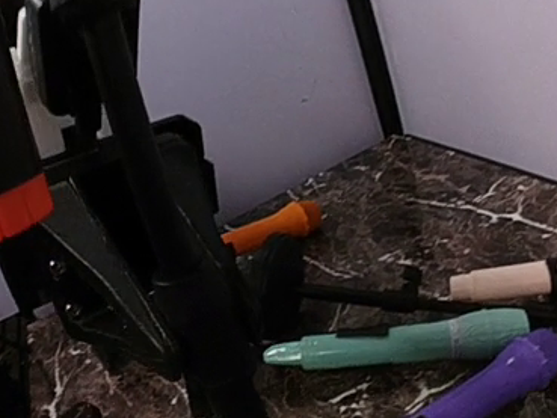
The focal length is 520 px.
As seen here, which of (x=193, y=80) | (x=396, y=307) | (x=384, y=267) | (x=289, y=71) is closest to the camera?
(x=396, y=307)

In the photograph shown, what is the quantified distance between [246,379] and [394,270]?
1.451 ft

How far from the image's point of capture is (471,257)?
0.55 metres

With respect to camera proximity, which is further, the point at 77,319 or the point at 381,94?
the point at 381,94

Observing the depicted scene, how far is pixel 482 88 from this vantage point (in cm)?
70.0

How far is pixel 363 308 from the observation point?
54.2cm

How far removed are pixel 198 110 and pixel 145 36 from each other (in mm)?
145

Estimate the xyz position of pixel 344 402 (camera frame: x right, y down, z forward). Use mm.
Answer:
(57, 173, 440)

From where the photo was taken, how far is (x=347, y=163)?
868 mm

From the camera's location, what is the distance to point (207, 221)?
18.2 cm

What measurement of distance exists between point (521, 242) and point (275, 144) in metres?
0.46

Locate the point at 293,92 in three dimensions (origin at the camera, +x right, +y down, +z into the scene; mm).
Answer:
(25, -196, 861)

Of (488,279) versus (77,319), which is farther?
(488,279)

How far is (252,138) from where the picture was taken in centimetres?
85.5

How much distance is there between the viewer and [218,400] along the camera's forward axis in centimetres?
16.2

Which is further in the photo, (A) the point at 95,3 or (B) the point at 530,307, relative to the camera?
(B) the point at 530,307

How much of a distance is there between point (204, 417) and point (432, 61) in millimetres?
619

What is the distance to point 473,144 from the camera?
0.78 m

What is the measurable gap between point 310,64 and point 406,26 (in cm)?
17.7

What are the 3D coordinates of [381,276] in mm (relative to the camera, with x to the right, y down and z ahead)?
(116, 78, 577)

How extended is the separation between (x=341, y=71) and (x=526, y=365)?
2.140 feet

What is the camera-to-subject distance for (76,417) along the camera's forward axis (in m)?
0.09

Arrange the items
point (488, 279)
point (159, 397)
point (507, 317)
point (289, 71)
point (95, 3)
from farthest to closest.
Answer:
point (289, 71), point (159, 397), point (488, 279), point (507, 317), point (95, 3)
